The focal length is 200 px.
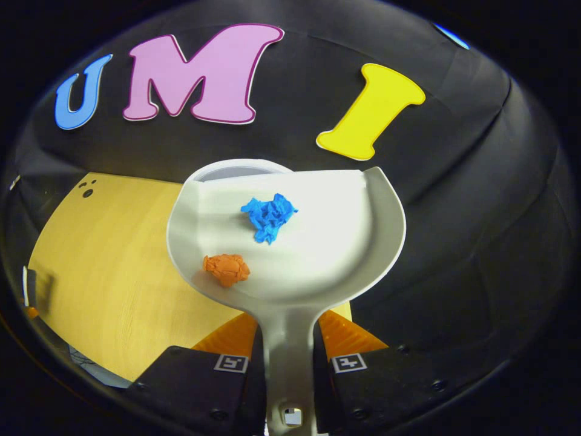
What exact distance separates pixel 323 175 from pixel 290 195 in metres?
0.04

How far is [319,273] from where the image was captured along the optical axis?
0.452 ft

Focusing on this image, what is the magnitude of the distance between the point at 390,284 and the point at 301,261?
65.5 centimetres

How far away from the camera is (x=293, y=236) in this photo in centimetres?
15.4

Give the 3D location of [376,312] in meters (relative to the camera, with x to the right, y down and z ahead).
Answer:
(0.360, 0.445, 0.662)

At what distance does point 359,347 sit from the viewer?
2.76 inches

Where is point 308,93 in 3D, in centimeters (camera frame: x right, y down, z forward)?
(3.5, -26.3, 29.0)

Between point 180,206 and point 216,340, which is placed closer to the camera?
point 216,340

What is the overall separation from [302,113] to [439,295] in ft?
2.39

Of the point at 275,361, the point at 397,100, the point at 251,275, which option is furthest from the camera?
the point at 397,100

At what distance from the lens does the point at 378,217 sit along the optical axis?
0.15m

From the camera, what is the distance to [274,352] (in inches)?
3.10

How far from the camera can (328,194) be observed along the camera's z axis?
0.17 m

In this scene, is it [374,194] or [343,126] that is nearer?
[374,194]

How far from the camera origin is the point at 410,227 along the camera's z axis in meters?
0.56

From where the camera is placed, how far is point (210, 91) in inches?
10.69

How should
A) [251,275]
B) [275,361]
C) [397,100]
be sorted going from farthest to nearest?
[397,100] → [251,275] → [275,361]

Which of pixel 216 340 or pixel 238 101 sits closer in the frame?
pixel 216 340

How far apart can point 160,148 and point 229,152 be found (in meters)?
0.19

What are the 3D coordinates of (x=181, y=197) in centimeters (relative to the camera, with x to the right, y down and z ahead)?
(-9.9, -2.1, 15.6)

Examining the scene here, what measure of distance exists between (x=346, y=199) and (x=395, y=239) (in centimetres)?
5.9

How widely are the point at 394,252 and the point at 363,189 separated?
7.4cm

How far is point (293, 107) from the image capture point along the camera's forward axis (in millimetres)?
319
